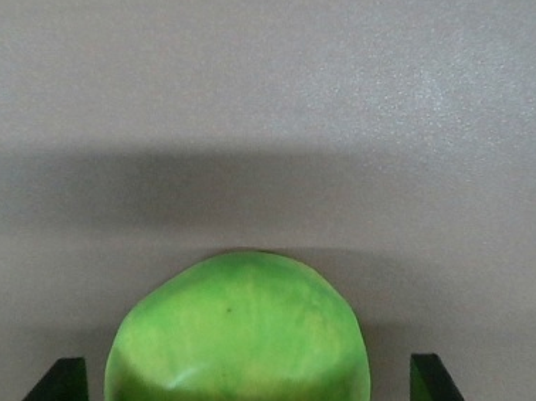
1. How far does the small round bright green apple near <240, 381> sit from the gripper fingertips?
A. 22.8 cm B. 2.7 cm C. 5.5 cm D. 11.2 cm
B. 2.7 cm
